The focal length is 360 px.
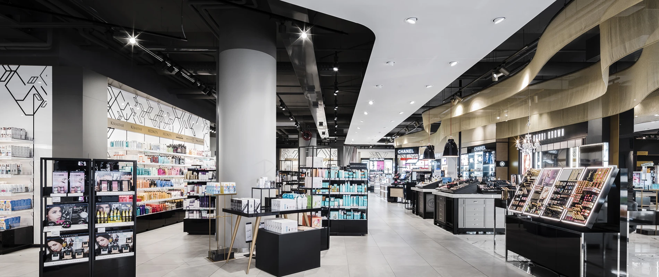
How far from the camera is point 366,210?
28.6ft

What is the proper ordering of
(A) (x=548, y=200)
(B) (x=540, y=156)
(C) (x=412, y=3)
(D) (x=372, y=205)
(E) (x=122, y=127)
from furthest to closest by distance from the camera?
(D) (x=372, y=205), (B) (x=540, y=156), (E) (x=122, y=127), (A) (x=548, y=200), (C) (x=412, y=3)

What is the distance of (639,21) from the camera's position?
12.7ft

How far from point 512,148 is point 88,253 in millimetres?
13462

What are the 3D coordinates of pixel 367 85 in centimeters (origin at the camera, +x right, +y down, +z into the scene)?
(85, -117, 796)

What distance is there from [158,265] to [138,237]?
3064 mm

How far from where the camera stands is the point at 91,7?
600 centimetres

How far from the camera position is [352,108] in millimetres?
16781

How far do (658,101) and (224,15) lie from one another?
9261 mm

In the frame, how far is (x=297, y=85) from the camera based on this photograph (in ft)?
41.8

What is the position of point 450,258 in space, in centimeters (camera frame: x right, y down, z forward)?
(211, 209, 629)

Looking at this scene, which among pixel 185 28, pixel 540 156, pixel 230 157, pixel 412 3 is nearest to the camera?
pixel 412 3

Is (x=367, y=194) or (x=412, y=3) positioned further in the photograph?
(x=367, y=194)

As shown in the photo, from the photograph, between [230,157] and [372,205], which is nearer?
[230,157]

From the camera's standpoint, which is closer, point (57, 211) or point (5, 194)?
point (57, 211)

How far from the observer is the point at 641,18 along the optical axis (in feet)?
12.6

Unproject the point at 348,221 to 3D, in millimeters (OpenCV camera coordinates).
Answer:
(455, 2008, 8672)

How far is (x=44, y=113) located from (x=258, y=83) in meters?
4.48

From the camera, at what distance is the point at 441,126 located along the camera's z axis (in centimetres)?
1453

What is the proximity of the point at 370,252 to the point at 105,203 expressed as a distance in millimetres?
4427

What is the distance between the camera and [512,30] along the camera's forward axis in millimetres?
4648

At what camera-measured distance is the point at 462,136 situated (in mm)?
16391

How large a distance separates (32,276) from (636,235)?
499 inches
